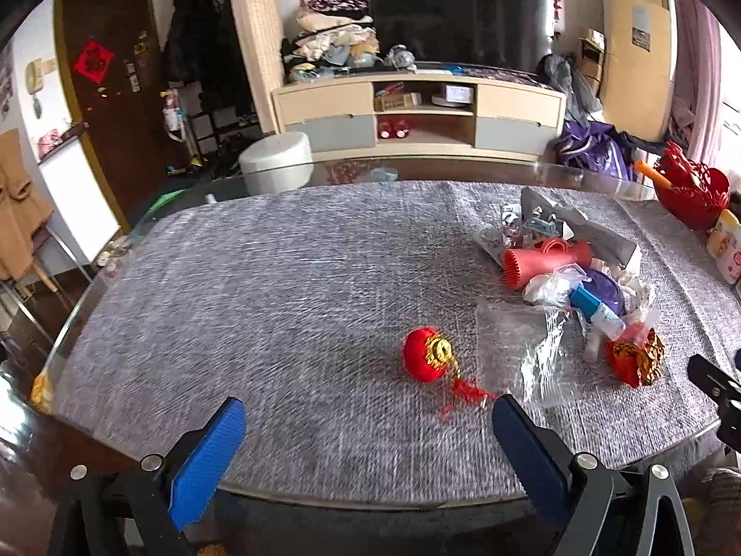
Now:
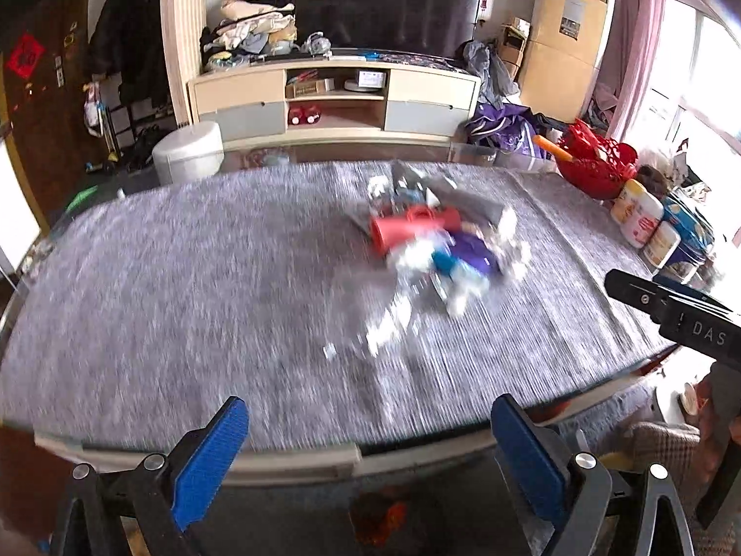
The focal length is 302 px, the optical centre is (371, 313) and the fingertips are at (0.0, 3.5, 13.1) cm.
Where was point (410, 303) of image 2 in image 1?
[549, 346]
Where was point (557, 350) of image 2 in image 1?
[672, 399]
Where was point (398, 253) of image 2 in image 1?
[537, 289]
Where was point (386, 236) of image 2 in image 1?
[523, 268]
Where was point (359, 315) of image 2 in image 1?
[498, 357]
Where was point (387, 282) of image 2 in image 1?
[525, 321]
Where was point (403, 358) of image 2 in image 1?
[541, 406]
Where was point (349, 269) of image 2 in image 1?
[484, 303]
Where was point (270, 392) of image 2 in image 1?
[400, 437]
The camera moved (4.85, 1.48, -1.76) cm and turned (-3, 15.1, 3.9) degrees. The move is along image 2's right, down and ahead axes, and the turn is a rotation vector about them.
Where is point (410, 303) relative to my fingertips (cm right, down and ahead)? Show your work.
Same point in image 1: (549, 346)
Lens distortion: too large to triangulate
Estimated depth ≈ 26.6 cm
Right of the camera = (x − centre x) × depth ÷ focal length = (410 − 371) × 26.6 ÷ 302 = 3.4 cm
Down from the camera = (y − centre y) × depth ÷ focal length = (303 − 313) × 26.6 ÷ 302 = -0.9 cm
From the fingertips = (right, down, depth) − fingertips = (3.4, -0.9, 26.6) − (0.0, 3.5, 13.1) = (3.4, -4.4, 13.5) cm
Between the fingers? no
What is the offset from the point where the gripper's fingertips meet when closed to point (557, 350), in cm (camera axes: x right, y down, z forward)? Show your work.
Same point in image 1: (672, 399)
Lens distortion: too large to triangulate
Estimated depth ≈ 24.5 cm
Right of the camera ≈ 17.5 cm
Down from the camera ≈ 3.5 cm
From the fingertips = (right, down, depth) − fingertips = (17.5, 3.5, 24.5) − (0.0, 3.5, 13.1) = (17.5, 0.0, 11.4) cm
Between the fingers? no
